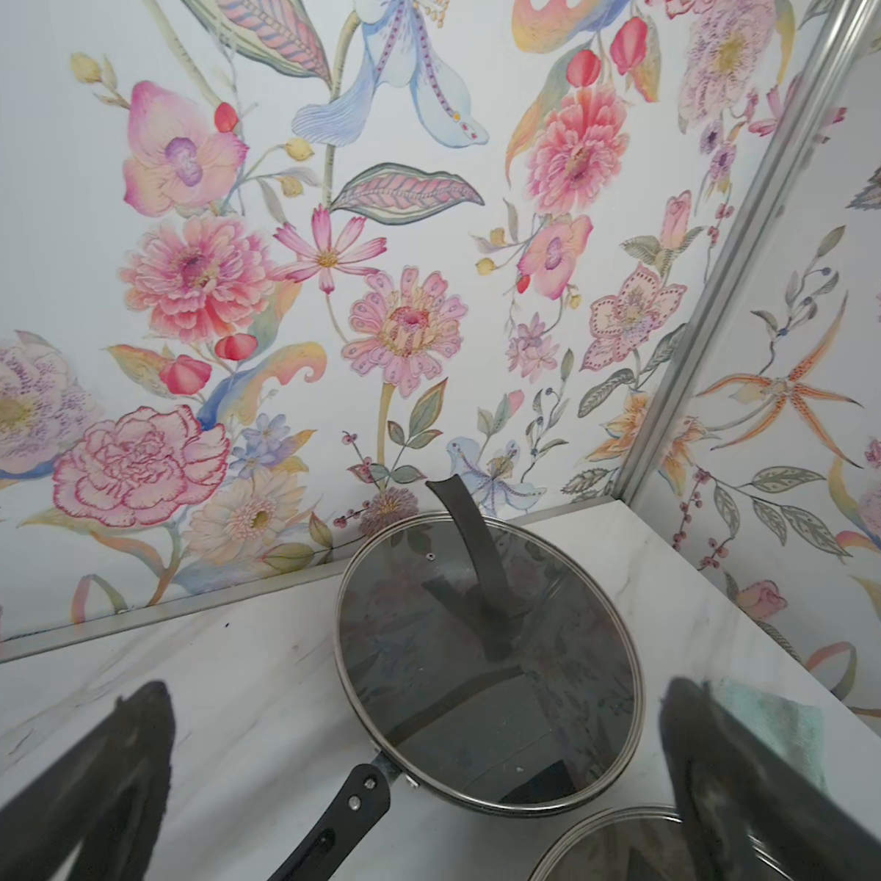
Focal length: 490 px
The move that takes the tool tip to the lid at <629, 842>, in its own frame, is one hundred fifty-eight millimetres right, three hundred forty-one millimetres down and one hundred thirty-nine millimetres forward.
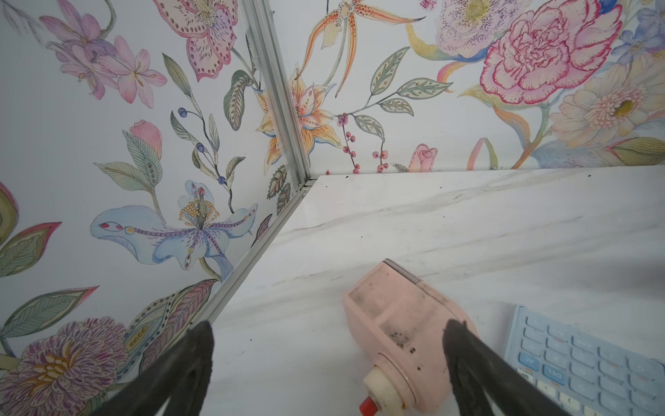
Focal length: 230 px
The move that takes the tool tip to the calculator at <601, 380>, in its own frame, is one hundred seventy-one millimetres right, seventy-two millimetres down and twenty-one millimetres forward.
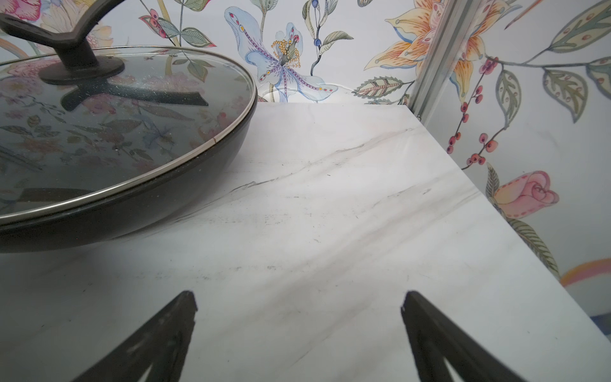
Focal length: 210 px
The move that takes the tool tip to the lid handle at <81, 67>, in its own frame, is one hundred eighty-five millimetres left, eighty-nine millimetres up and one hundred thirty-seven millimetres forward.
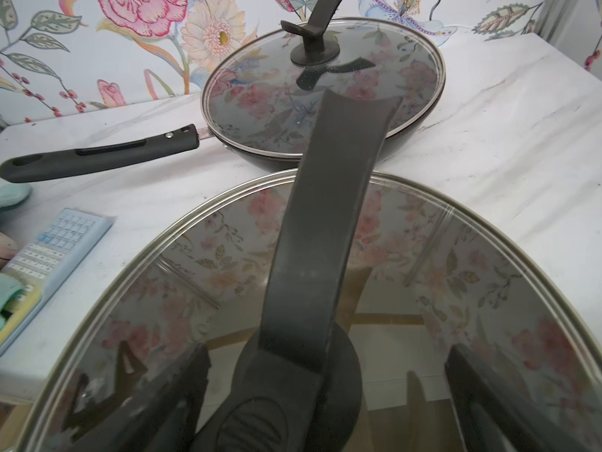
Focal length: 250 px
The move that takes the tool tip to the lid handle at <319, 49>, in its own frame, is twelve millimetres left, one hundred nineteen millimetres up and two hundred eighty-three millimetres forward.
